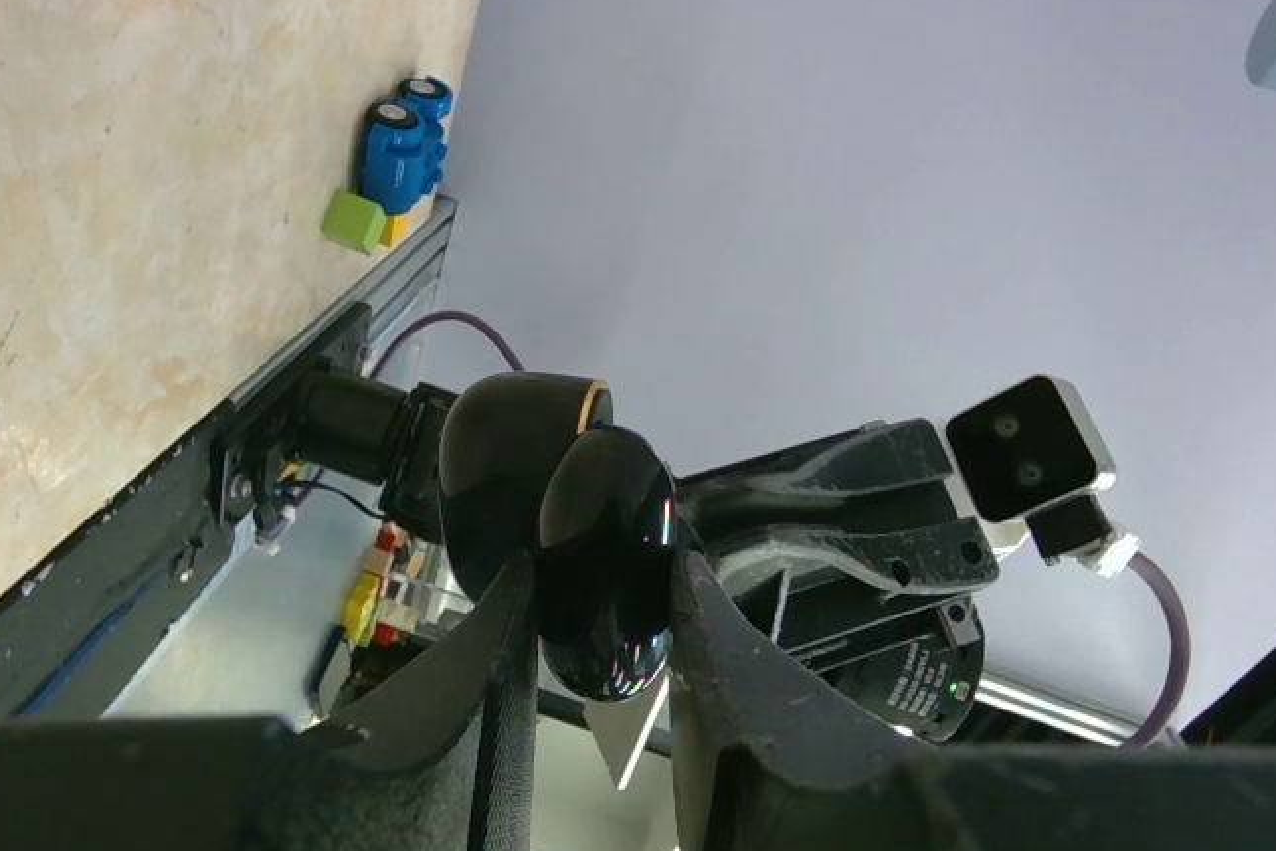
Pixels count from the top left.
<question>Quick one: the blue toy car wider than 6 centimetres? Answer yes or no.</question>
<answer>No</answer>
<question>What is the camera-frame offset (left/right, up/down, forward/back) of the blue toy car at (404,149) relative to the green block at (351,224)?</question>
<answer>Right 2.9 centimetres; up 4.4 centimetres; forward 0.4 centimetres</answer>
